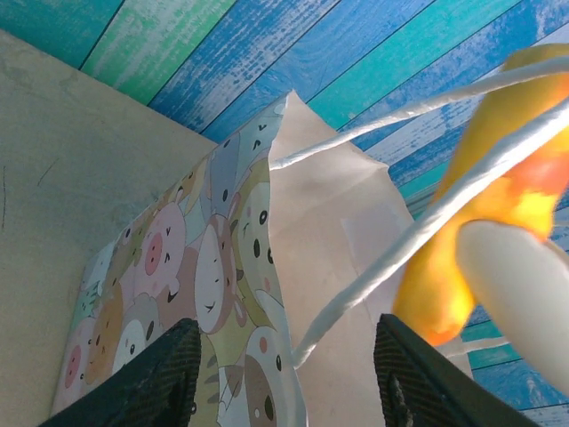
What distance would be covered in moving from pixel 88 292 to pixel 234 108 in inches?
14.16

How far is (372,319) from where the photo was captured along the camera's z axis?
0.785ft

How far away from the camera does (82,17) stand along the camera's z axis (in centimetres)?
39.5

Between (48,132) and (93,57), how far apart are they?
13.6cm

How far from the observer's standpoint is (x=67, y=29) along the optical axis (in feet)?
1.32

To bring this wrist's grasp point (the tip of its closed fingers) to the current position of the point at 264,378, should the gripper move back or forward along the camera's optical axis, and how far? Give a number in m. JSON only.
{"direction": "forward", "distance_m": 0.018}

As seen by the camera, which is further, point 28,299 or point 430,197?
point 430,197

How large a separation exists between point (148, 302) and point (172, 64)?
0.38 meters

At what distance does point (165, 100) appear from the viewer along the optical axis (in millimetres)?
512

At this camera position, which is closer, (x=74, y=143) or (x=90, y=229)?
(x=90, y=229)

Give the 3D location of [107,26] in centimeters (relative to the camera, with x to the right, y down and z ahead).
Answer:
(-21.3, -22.4, 40.9)

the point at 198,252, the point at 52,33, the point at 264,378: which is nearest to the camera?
the point at 264,378

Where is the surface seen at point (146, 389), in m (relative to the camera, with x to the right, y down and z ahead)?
(-0.027, 0.034, 0.066)

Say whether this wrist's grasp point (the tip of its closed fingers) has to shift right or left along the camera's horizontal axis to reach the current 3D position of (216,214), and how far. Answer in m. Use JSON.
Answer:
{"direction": "left", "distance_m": 0.035}

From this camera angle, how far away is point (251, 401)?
0.393 ft

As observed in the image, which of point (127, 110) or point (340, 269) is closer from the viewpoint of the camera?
point (340, 269)

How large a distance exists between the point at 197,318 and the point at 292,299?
0.460 feet

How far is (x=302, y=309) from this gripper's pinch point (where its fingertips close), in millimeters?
191

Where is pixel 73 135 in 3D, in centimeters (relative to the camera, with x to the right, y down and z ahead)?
(-23.6, -8.7, 38.1)

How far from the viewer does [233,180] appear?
0.527 feet

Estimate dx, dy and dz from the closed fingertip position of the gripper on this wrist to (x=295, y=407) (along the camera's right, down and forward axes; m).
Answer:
(0.002, 0.021, 0.001)

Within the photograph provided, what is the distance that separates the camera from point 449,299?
13.0 centimetres

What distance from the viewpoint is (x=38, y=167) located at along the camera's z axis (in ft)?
1.10

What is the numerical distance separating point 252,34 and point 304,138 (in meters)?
0.32

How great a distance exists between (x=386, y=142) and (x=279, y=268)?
475 mm

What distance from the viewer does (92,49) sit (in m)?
0.43

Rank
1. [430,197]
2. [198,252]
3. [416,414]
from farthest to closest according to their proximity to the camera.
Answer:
1. [430,197]
2. [198,252]
3. [416,414]
